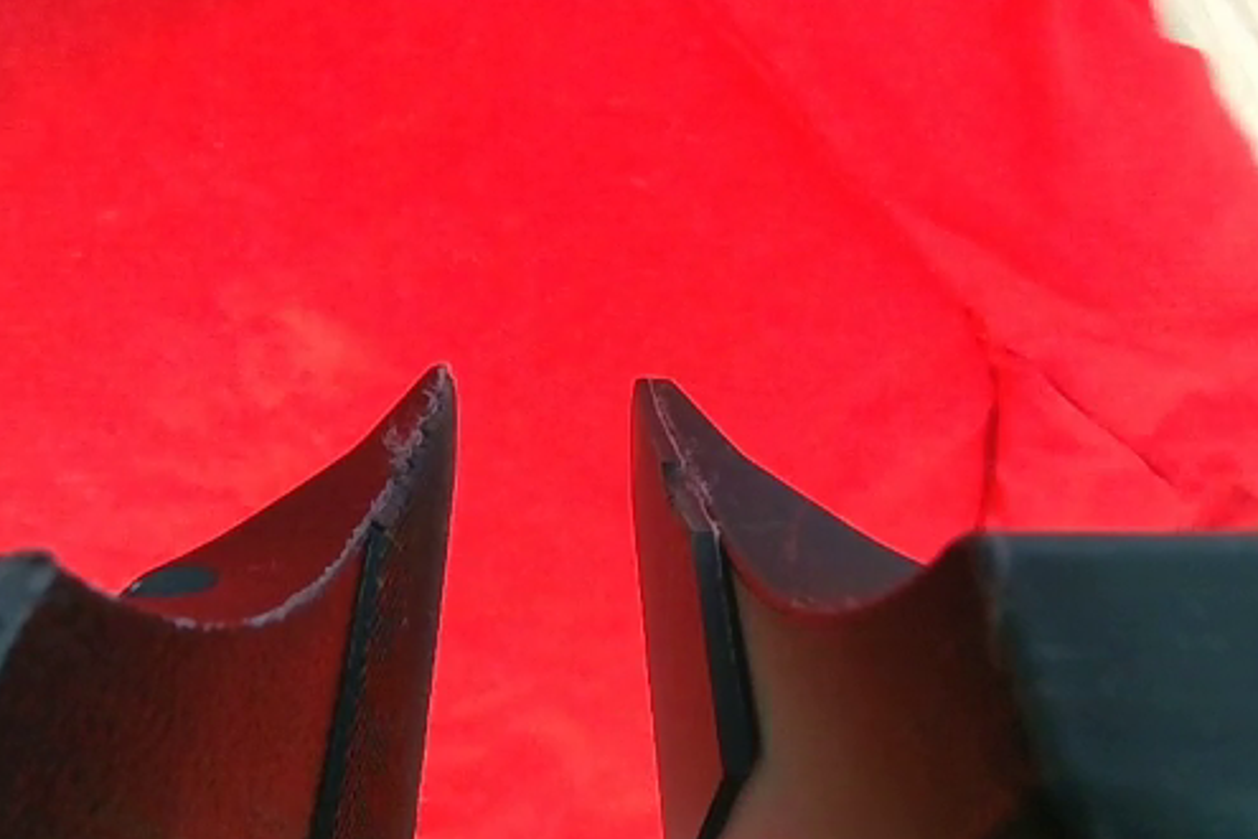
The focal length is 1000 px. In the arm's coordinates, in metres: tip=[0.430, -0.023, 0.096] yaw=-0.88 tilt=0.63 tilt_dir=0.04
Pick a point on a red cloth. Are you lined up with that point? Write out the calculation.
Red cloth: at (260, 41)
Where the gripper would land if lowered straight down: (403, 234)
Error right in the picture ~ -0.025 m
Error up in the picture ~ 0.043 m
Picture right, in the arm's axes = (cos(yaw), sin(yaw)) = (cos(-0.88), sin(-0.88)) = (0.637, -0.771)
Picture up, in the arm's axes = (-sin(yaw), cos(yaw)) = (0.771, 0.637)
Move = error right * picture right + error up * picture up = -0.025 * (0.637, -0.771) + 0.043 * (0.771, 0.637) = (0.017, 0.047) m
Goal = tip + move = (0.430, -0.023) + (0.017, 0.047) = (0.447, 0.024) m
Distance to move = sqrt(0.017**2 + 0.047**2) = 0.050 m
Lined up (within 0.02 m)? 0.050 >= 0.02, so no
